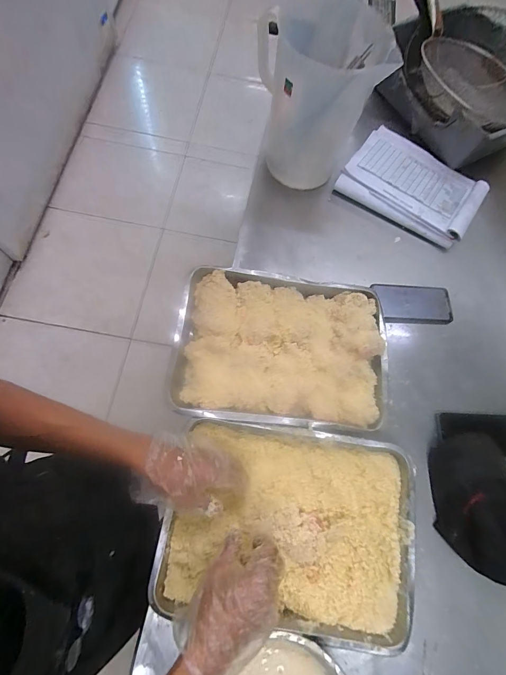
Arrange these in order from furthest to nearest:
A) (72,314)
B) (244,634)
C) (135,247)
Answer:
(135,247), (72,314), (244,634)

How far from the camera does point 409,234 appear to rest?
0.754 meters

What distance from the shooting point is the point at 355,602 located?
0.488m

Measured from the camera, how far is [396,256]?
739 mm

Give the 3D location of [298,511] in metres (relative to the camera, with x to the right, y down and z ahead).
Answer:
(0.072, 0.275, 0.515)

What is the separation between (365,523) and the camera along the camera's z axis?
529 millimetres

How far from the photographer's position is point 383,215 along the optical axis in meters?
0.759

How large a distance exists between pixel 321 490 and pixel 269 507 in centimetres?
9.2

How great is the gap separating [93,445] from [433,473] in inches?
22.10

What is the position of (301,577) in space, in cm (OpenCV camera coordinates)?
(7.6, 37.2, 50.5)

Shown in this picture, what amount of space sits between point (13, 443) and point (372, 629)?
1.802 ft

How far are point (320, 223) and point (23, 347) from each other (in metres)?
1.429

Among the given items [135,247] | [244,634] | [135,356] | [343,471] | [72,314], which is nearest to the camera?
[244,634]

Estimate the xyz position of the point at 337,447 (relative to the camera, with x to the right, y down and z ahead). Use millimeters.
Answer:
(146, 189, 559)

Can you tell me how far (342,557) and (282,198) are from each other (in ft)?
2.382

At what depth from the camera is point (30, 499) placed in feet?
1.352

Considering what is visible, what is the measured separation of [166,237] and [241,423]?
1455mm

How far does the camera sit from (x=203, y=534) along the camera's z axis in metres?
0.492

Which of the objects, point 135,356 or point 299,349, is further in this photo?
point 135,356

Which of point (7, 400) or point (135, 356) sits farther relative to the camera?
point (135, 356)

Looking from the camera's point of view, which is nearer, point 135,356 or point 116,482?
point 116,482

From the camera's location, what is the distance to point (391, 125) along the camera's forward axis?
0.902 metres

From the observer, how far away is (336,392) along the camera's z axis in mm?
573
